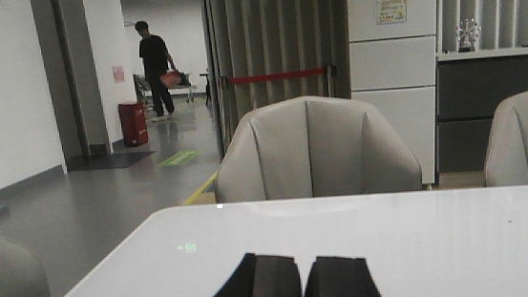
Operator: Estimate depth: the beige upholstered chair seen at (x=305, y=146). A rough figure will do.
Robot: 121 cm
